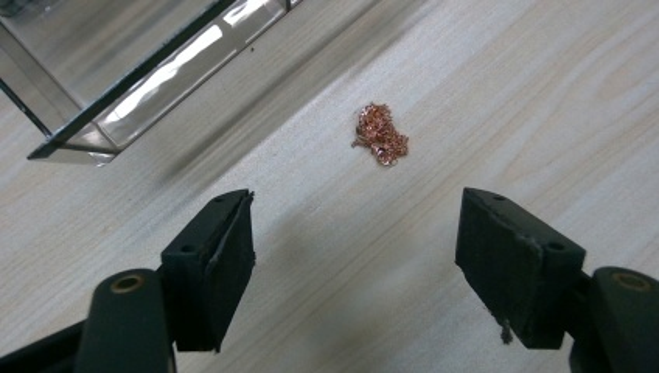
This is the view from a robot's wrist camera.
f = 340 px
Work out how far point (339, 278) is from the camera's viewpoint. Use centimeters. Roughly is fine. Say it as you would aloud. Twelve centimetres
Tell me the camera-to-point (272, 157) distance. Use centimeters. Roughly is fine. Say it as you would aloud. Thirteen centimetres
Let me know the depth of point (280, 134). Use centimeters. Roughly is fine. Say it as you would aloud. Thirteen centimetres
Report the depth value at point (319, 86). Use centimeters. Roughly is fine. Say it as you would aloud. Thirteen centimetres
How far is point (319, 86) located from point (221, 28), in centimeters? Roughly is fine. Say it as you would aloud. Five centimetres
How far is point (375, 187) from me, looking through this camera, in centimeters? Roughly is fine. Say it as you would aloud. Thirteen centimetres
